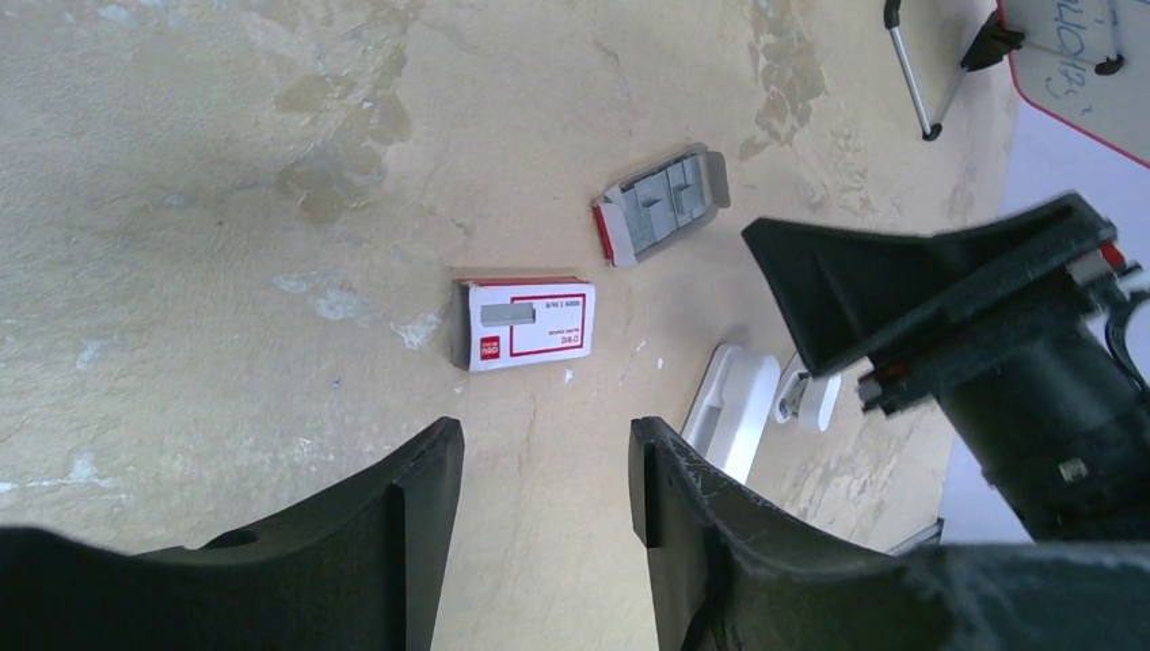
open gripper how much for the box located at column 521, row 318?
About 3.8 cm, judging by the image.
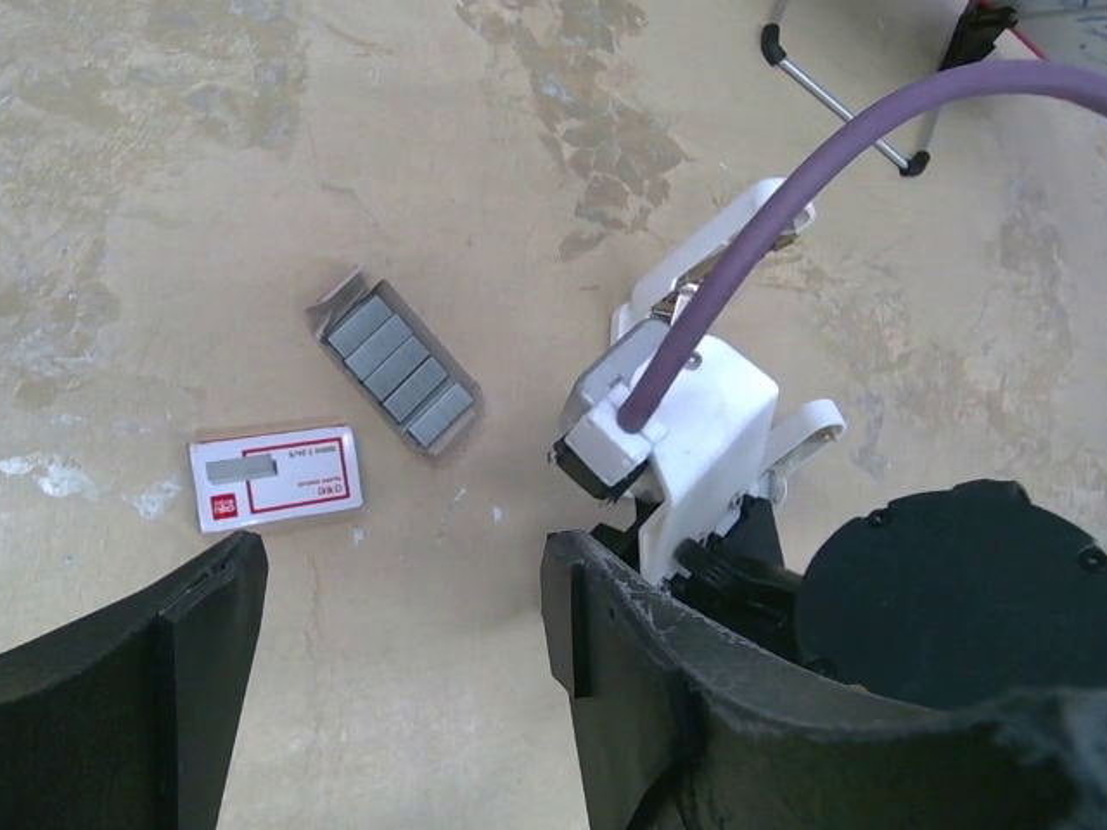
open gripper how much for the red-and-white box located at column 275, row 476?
About 3.7 cm, judging by the image.
